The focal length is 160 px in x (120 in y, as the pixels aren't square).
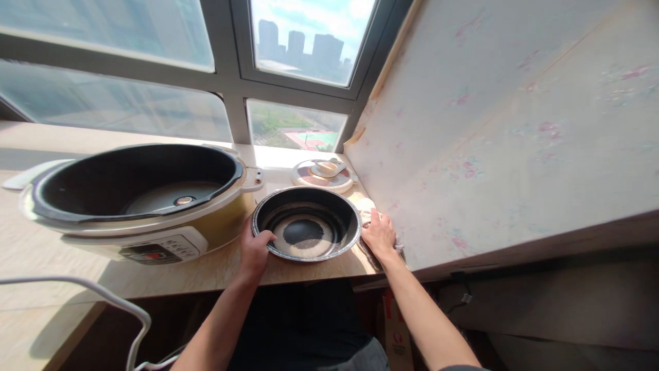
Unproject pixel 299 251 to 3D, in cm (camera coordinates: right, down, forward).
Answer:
(-6.7, 21.6, 39.7)

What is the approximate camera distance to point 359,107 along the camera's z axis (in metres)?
0.71

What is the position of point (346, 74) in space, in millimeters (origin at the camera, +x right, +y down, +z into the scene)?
(79, -588, 637)

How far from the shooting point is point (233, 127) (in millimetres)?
734

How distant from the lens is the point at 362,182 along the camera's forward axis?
68.8 cm

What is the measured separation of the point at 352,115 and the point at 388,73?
0.774 ft

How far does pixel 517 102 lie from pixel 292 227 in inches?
21.43

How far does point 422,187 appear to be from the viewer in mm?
400

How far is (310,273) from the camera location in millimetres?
368

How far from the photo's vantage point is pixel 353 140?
2.567ft

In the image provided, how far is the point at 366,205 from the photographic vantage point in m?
0.52

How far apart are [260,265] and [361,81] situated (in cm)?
84.6

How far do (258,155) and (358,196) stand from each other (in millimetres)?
529

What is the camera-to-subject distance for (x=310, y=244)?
1.380ft

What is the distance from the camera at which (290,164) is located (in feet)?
2.43

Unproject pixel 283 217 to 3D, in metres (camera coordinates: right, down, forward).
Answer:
(-0.125, 0.120, 0.470)
